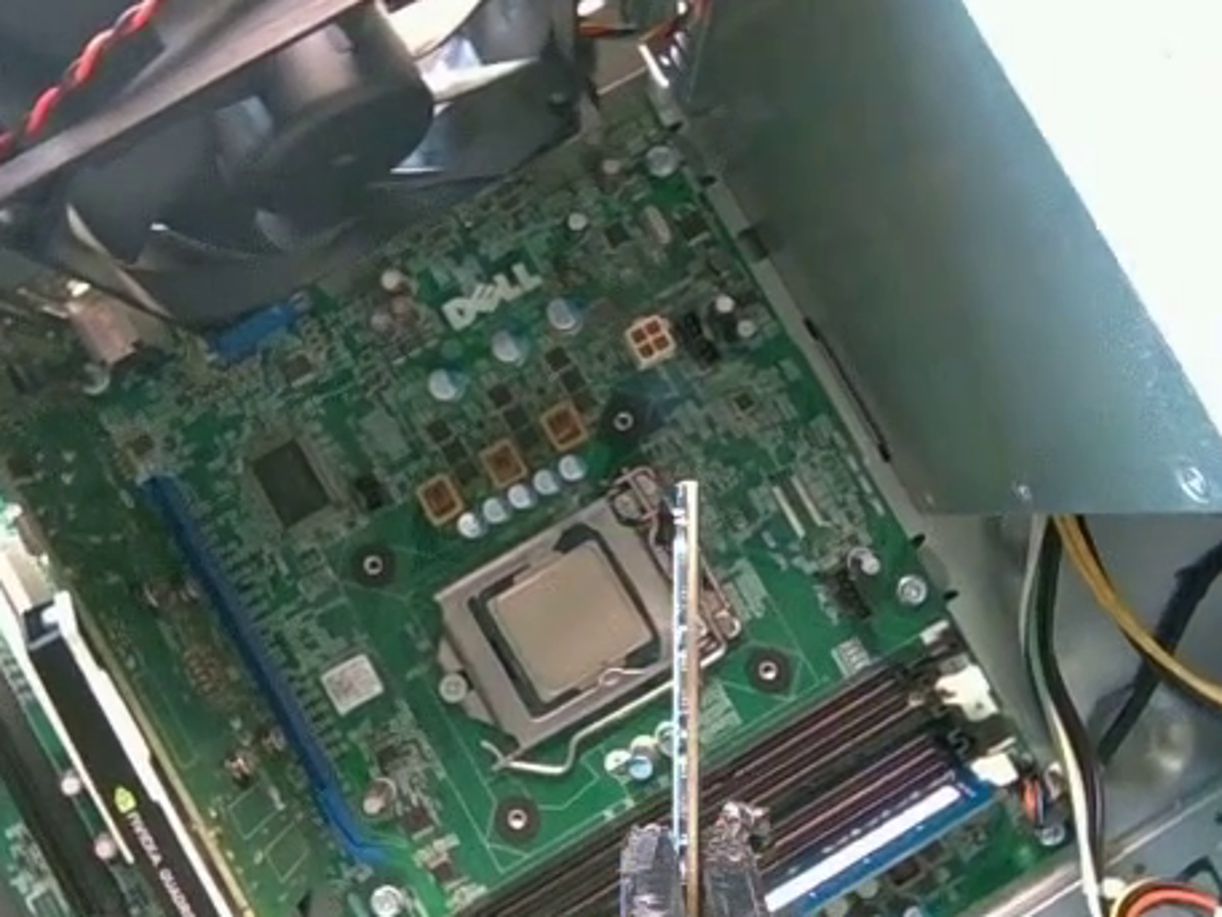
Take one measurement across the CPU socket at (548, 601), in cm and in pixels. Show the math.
Real span ≈ 4.7 cm
Endpoints: (516, 546), (607, 703)
Apparent span = sqrt((607 - 516)^2 + (703 - 546)^2) = 181 px
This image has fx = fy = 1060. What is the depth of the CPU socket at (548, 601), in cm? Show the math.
Distance from the camera = focal length * real span / apparent span = 1060 * 4.7 / 181 = 27.5 cm
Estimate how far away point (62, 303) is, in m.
0.254
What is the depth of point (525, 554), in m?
0.273
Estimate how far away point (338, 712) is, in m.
0.274
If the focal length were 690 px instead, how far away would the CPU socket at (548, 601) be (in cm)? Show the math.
Distance from the camera = focal length * real span / apparent span = 690 * 4.7 / 181 = 17.9 cm
